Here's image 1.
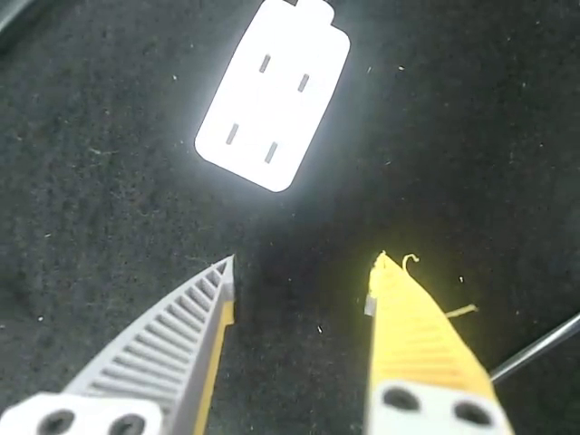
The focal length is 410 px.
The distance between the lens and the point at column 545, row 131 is 138mm.
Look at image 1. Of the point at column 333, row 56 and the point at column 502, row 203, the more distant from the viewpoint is the point at column 502, row 203.
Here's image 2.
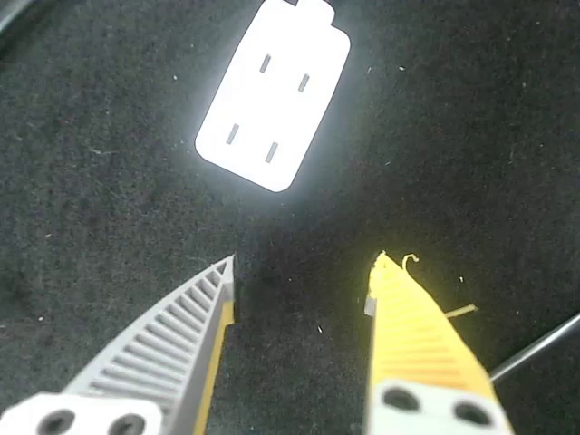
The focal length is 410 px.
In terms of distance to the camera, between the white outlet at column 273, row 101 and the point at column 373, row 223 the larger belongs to the point at column 373, row 223.
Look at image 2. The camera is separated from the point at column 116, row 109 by 131mm.
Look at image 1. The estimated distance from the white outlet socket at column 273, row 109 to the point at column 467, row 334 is 102mm.
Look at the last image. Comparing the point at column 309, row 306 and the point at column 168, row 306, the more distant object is the point at column 309, row 306.
